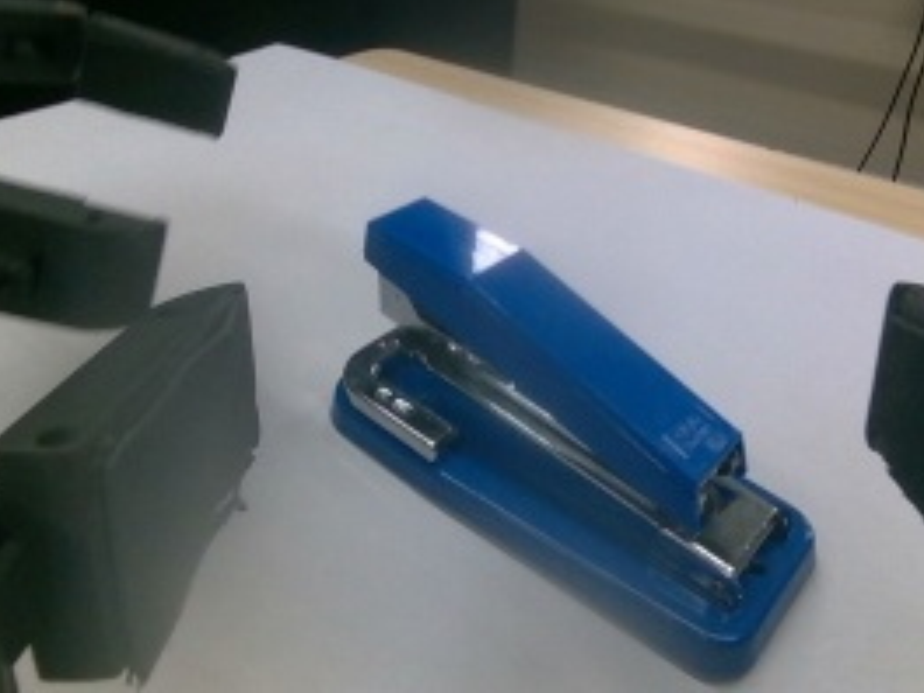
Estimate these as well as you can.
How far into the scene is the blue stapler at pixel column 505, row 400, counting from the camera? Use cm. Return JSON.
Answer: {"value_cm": 19.7}
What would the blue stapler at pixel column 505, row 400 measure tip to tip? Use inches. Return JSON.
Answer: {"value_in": 4.8}
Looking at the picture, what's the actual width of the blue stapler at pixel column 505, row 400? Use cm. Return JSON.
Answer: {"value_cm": 6.0}
